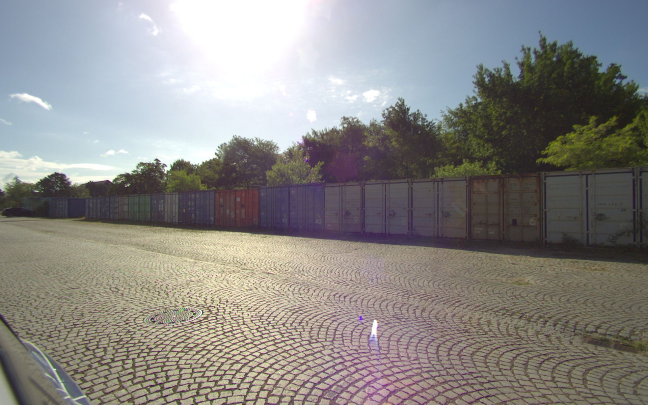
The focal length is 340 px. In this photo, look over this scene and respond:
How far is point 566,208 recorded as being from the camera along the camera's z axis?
1128 cm

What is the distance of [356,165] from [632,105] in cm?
2574

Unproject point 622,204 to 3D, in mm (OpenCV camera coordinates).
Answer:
(9367, 89, 10405)

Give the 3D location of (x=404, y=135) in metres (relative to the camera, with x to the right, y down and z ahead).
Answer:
(8.52, -6.35, 33.39)

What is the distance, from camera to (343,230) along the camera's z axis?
1697cm

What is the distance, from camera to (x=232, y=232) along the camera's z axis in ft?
63.6

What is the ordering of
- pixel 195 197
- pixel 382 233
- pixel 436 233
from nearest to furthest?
pixel 436 233, pixel 382 233, pixel 195 197

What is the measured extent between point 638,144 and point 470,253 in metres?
9.59

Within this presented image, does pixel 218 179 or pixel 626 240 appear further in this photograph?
pixel 218 179

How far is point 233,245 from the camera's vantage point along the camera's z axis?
42.6 feet

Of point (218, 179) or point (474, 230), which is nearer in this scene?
point (474, 230)

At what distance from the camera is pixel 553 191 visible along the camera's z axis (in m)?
11.5

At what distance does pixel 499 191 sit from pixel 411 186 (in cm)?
343

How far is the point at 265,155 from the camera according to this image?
51628mm

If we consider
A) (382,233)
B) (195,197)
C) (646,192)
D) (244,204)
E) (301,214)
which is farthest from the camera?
(195,197)

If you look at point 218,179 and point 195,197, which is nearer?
point 195,197

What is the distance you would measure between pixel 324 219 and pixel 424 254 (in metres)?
8.35

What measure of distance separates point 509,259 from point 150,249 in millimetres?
11812

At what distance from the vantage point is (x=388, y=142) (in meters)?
35.8

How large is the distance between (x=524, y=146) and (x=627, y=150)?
1392 cm

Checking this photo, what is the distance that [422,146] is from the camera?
32.0m

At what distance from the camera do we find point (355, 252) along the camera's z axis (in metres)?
10.7

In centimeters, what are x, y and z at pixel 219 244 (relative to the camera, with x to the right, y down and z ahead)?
(-397, 167, 1341)
